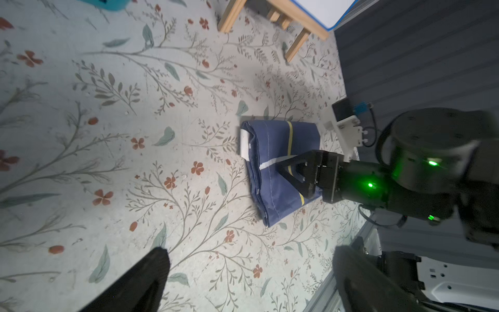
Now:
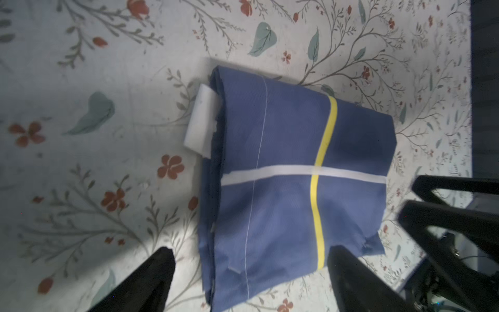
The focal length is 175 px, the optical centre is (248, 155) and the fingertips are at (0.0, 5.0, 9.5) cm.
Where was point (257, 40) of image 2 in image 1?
[239, 108]
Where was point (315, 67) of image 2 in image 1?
[269, 111]
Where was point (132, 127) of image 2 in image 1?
[181, 145]
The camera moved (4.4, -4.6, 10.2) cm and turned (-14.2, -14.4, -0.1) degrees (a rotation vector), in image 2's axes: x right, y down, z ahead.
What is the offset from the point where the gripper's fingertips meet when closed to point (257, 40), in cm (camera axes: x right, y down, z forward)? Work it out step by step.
Same point in image 1: (239, 108)
Lens distortion: small
Corrected for the turn = (239, 108) rotated by (14.2, 14.4, 0.1) degrees = (285, 55)
Shift in x = 285 - 257 = 28 px
Pixels from centre = 285 - 248 = 37 px
Depth = (focal length × move right - pixels from centre × move ahead) / shift = (175 × 4.4 - 37 × 10.2) / 28 = (770 - 377.4) / 28 = 392.6 / 28 = 14.0 cm
Right of the camera ≈ 0.7 cm
Down from the camera ≈ -8.6 cm
From the fingertips = (right, down, depth) - fingertips = (0.7, -8.6, 14.0) - (0.0, 5.0, 9.5) = (0.7, -13.6, 4.5) cm
If I closed now, would that point be between the fingertips? no
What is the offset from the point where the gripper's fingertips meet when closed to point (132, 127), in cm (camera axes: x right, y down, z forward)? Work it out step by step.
Same point in image 1: (181, 145)
Lens distortion: small
Corrected for the turn = (181, 145) rotated by (14.2, 14.4, 0.1) degrees = (226, 102)
Shift in x = 226 - 132 = 94 px
Pixels from centre = 226 - 248 = -22 px
Depth = (focal length × move right - pixels from centre × move ahead) / shift = (175 × 4.4 - (-22) × 10.2) / 94 = (770 - (-224.4)) / 94 = 994.4 / 94 = 10.6 cm
Right of the camera = (x - centre x) × depth / focal length = (132 - 248) × 10.6 / 175 = -7.0 cm
Down from the camera = (y - centre y) × depth / focal length = (127 - 155) × 10.6 / 175 = -1.7 cm
From the fingertips = (right, down, depth) - fingertips = (-7.0, -1.7, 10.6) - (0.0, 5.0, 9.5) = (-7.0, -6.7, 1.1) cm
If I closed now, would that point be between the fingertips? no
